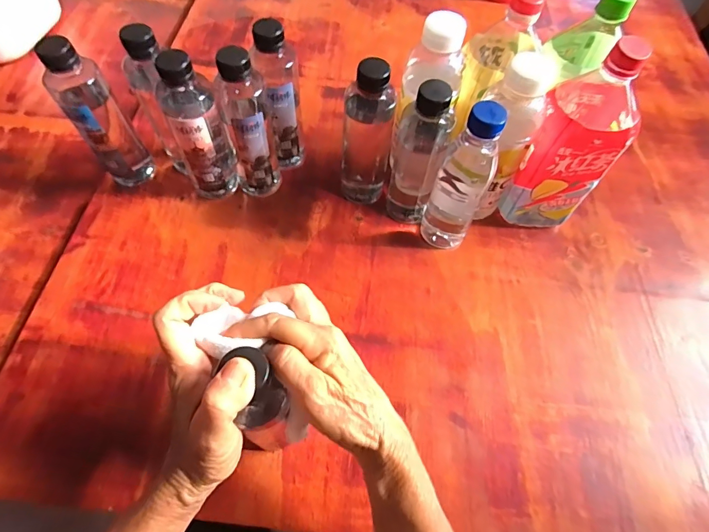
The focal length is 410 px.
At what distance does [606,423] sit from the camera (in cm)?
40.8

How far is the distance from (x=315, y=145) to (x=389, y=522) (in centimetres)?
46.6

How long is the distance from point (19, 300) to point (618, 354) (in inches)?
26.33

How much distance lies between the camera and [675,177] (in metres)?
0.567

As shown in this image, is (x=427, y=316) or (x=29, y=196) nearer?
(x=427, y=316)

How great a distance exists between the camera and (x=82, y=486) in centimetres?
36.2

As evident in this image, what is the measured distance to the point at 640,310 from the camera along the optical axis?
0.468 m

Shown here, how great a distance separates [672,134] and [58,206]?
86.3 cm

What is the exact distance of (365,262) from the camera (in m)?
0.486

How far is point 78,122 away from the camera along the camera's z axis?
436 millimetres

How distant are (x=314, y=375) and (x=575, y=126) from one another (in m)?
0.330

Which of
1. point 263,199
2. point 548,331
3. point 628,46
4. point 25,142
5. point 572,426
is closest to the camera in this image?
point 628,46

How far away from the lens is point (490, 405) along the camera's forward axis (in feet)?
1.354

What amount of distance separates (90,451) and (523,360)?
1.415 feet

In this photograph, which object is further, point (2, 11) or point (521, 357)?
point (2, 11)

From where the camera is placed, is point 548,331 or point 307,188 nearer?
point 548,331

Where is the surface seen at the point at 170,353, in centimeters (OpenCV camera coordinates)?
(-11.6, 5.5, 25.8)

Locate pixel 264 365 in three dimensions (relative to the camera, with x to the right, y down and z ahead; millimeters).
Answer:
(-55, 60, 248)

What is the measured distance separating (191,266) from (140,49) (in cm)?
22.6

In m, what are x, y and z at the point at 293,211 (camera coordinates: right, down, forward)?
(-0.077, -0.070, 0.520)

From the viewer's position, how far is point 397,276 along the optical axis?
1.568 ft

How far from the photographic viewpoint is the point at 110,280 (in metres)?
0.462

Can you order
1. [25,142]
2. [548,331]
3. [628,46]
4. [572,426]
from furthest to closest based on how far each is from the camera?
[25,142]
[548,331]
[572,426]
[628,46]
